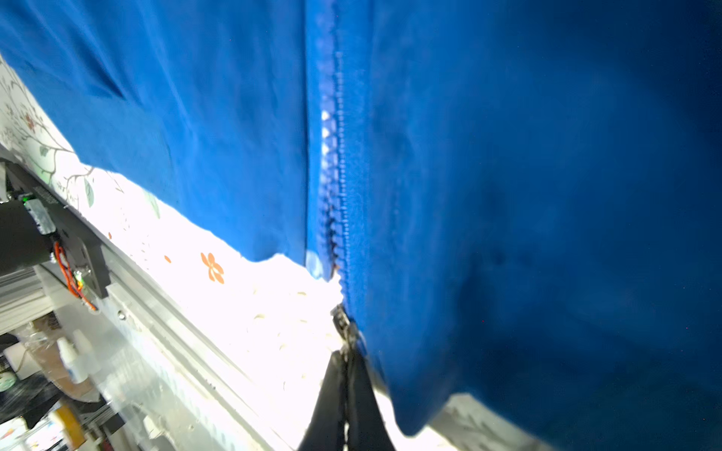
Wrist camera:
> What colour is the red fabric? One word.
Blue
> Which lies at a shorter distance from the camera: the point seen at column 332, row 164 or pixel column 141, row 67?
point seen at column 332, row 164
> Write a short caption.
Robot gripper at the zip of a blue garment
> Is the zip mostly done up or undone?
Mostly done up
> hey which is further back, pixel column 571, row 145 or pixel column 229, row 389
pixel column 229, row 389
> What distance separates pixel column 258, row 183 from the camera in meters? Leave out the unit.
0.081
